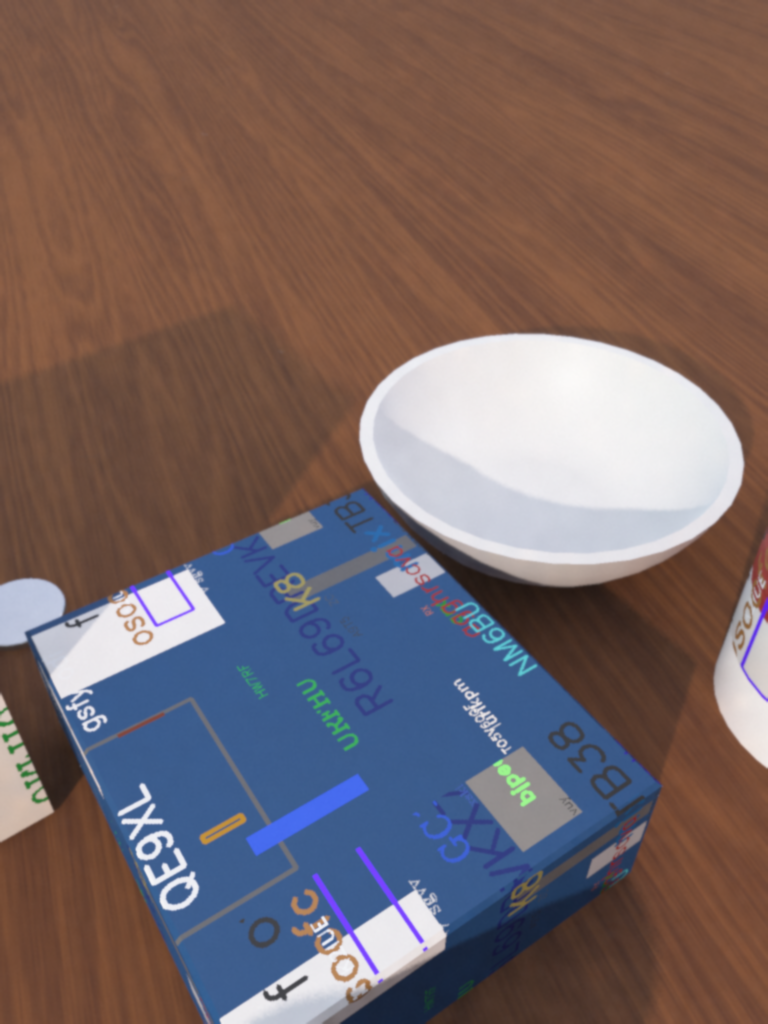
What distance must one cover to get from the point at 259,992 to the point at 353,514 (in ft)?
0.31

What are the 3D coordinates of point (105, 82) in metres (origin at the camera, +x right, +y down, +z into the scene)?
(-0.150, -0.231, 0.492)

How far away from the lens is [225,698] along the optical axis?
0.502 feet

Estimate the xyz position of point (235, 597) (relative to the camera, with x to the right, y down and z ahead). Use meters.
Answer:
(-0.028, 0.016, 0.170)

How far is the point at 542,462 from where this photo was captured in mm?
240

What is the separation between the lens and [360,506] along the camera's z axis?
7.46 inches

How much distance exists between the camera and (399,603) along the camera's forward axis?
0.17 meters

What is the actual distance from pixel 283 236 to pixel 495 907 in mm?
280

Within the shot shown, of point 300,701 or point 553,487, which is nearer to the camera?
point 300,701

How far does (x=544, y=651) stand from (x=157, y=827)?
94 mm

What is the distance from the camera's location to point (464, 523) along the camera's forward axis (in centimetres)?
22.3

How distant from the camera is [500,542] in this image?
218 mm

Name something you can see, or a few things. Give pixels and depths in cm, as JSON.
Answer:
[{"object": "box", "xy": [337, 772], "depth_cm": 14.2}]

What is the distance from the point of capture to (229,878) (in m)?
0.13

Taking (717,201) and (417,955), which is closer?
(417,955)

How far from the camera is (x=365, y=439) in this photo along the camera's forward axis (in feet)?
0.69

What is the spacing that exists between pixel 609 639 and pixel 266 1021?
0.11 metres

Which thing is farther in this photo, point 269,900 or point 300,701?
point 300,701
